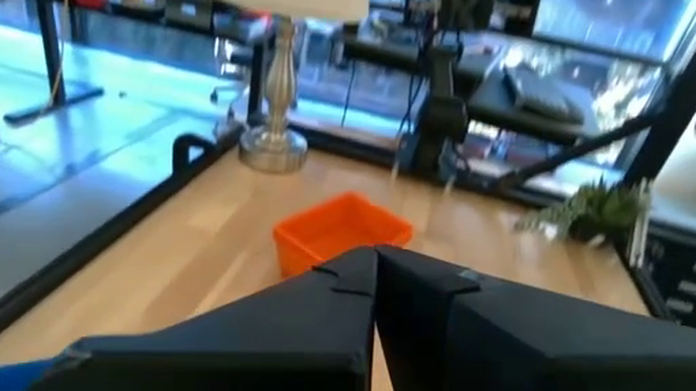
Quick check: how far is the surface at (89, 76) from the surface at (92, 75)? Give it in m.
roughly 0.043 m
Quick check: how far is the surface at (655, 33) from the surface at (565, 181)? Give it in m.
roughly 3.022 m
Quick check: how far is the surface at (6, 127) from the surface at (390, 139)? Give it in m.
roughly 2.337 m
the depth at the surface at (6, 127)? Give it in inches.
roughly 89.7 in
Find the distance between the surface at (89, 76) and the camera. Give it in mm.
roughly 3084 mm
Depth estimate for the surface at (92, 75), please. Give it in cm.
roughly 312.2 cm
